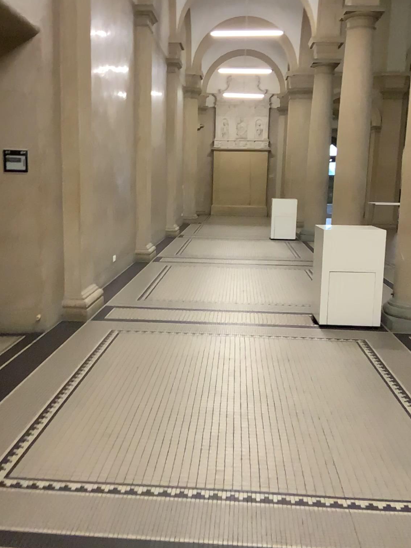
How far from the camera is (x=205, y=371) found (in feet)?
14.6

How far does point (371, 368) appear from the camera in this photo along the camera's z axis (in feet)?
14.9

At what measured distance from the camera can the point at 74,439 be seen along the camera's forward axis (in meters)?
3.26

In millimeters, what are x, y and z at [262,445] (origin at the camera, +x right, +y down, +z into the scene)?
(318, 954, 3240)

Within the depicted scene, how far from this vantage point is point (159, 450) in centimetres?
315

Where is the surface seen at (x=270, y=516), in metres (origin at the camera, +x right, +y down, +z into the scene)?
(0.29, 1.07, 2.57)

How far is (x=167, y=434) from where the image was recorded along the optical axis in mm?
3352

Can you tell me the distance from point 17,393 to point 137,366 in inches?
37.7

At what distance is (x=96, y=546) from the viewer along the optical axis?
92.2 inches

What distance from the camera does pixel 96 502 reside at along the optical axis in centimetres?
264

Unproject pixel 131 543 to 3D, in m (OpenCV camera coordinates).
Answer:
(-0.30, 1.09, 2.35)

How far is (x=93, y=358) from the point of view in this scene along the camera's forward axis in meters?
4.71

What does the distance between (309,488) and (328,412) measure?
96 centimetres

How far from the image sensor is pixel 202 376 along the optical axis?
4.32m
